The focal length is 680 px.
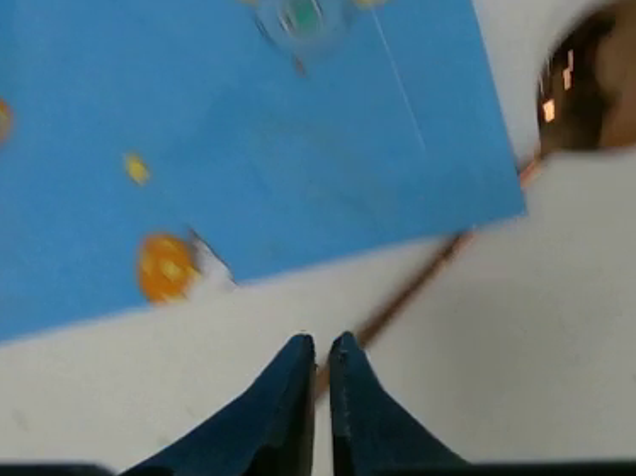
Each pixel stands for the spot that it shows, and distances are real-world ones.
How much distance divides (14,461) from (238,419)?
30.4 cm

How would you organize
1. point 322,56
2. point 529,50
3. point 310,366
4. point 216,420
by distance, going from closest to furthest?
point 216,420 → point 310,366 → point 529,50 → point 322,56

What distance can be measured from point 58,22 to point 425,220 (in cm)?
14.4

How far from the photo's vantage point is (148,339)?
0.925 feet

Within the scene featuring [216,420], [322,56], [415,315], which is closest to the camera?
[216,420]

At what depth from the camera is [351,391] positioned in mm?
106

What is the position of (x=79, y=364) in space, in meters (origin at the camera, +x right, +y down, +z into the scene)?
(-0.107, 0.057, 0.303)

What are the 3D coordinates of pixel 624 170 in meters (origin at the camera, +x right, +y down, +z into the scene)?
(0.089, -0.019, 0.191)

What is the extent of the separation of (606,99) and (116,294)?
0.648 ft

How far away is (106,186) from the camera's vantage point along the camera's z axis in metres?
0.259

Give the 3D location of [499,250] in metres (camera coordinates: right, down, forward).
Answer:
(0.058, 0.004, 0.213)

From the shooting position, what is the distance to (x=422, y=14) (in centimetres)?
19.5

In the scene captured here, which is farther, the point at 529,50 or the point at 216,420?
the point at 529,50

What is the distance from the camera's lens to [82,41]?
23.8cm

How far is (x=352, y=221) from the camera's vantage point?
0.227 meters

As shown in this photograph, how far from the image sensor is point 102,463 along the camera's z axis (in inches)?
12.73

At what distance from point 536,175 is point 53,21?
17.2 centimetres

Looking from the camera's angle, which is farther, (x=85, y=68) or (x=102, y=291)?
(x=102, y=291)

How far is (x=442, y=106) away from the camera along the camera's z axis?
202mm

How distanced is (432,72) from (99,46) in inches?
4.59

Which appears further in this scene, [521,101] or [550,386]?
[550,386]

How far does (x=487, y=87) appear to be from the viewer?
0.195 meters

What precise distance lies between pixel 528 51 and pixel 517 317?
0.085m
